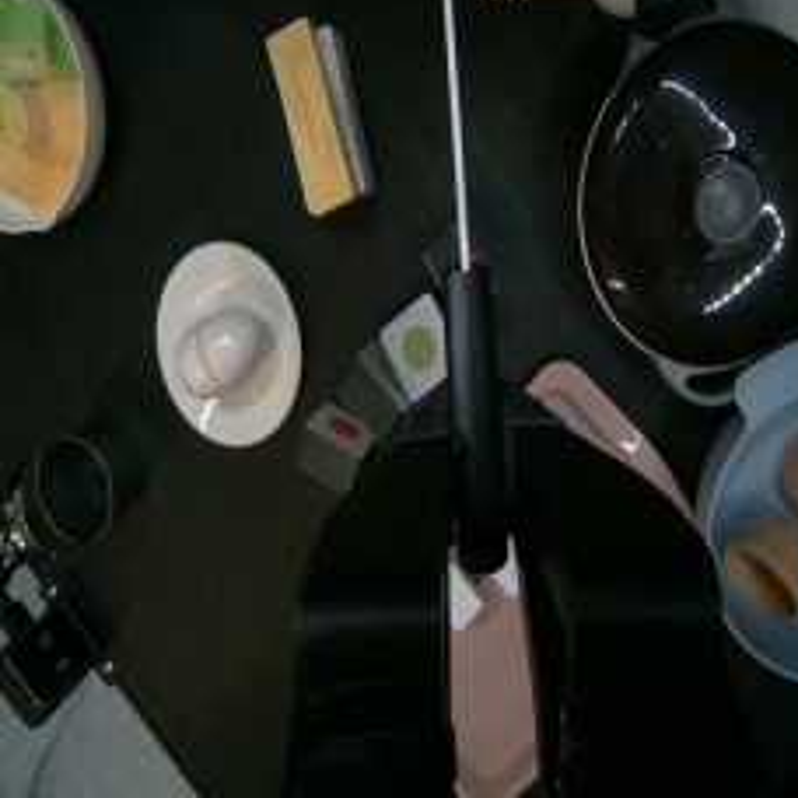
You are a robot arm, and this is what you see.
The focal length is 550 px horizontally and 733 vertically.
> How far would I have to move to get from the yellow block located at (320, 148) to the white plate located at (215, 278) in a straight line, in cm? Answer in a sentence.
As the crow flies, the yellow block located at (320, 148) to the white plate located at (215, 278) is 10.6cm.
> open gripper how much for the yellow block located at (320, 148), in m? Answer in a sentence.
The breadth of the yellow block located at (320, 148) is about 0.025m.
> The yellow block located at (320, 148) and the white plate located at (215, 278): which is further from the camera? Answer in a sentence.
In terms of distance to the camera, between the yellow block located at (320, 148) and the white plate located at (215, 278) the larger belongs to the white plate.
